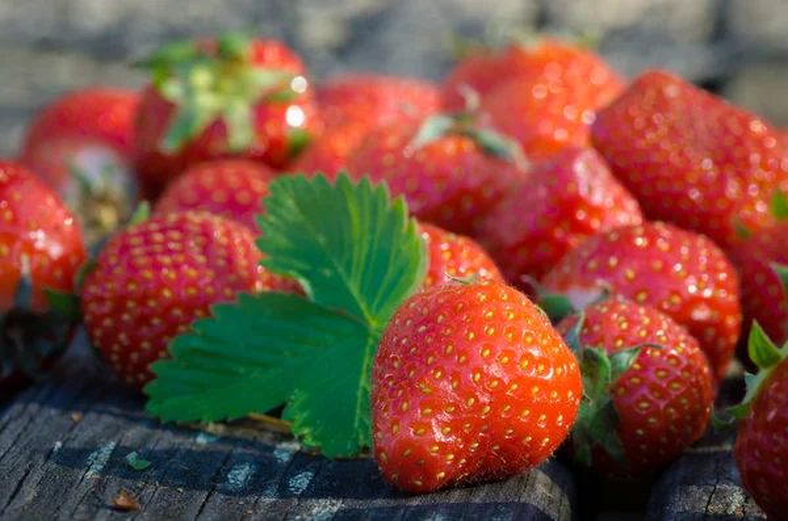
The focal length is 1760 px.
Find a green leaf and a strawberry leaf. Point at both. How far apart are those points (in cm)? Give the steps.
Green leaf: pixel (343, 244), depth ≈ 28.4 cm
Strawberry leaf: pixel (298, 330), depth ≈ 28.1 cm
Difference across the image ≈ 1.5 cm
Depth difference = 28.4 - 28.1 = 0.3 cm
Distance = √(difference across the image² + depth difference²) = √(1.5² + 0.3²) = 1.5 cm
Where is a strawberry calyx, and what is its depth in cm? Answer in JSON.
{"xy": [217, 88], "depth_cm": 38.3}
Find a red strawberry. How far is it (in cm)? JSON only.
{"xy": [166, 285], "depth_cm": 29.6}
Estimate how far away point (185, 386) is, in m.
0.283
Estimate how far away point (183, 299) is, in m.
0.296
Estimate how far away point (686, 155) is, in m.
0.328
